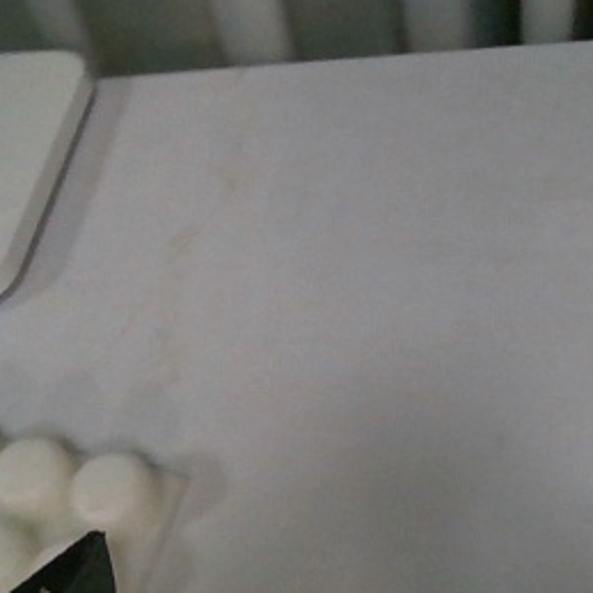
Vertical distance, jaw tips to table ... 18 cm.
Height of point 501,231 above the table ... 0 cm.
